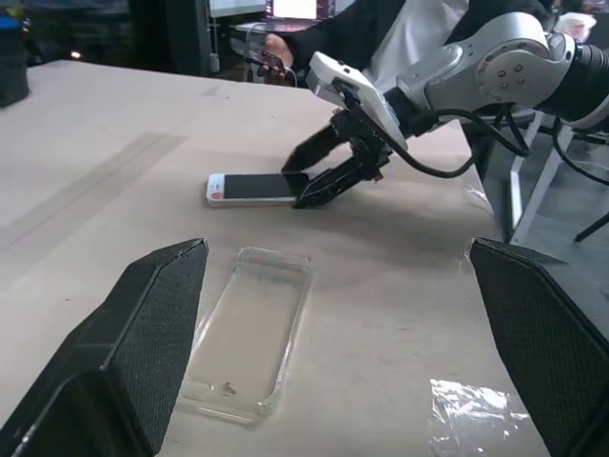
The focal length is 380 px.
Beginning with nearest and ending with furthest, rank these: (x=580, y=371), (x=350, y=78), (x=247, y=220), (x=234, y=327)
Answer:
(x=580, y=371) → (x=234, y=327) → (x=350, y=78) → (x=247, y=220)

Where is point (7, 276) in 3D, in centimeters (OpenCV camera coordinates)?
(-20.2, 3.1, 25.0)

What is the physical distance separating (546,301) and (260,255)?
0.778 feet

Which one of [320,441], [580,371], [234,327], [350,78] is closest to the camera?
[580,371]

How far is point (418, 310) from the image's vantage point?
9.87 inches

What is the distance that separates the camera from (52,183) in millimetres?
353

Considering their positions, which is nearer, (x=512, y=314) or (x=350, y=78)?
(x=512, y=314)

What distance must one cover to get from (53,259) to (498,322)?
29.0 centimetres

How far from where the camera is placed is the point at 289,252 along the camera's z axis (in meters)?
0.294

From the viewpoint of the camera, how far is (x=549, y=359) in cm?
6.8

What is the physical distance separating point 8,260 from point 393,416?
277mm

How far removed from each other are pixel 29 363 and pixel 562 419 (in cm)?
24.5

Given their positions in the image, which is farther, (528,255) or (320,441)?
(320,441)

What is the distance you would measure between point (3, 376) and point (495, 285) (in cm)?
24.1

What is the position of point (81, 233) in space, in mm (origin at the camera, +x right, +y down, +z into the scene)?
(-178, 2, 294)

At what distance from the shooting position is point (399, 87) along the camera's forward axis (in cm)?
31.3

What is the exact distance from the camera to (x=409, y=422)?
0.187 metres

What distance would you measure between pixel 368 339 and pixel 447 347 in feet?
0.155

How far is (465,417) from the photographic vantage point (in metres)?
0.191

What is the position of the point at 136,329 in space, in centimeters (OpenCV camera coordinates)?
(-2.8, 1.6, 6.1)

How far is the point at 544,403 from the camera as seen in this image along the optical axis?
7.0cm

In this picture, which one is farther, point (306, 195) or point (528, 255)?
point (306, 195)

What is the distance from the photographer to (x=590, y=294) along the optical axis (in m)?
0.065
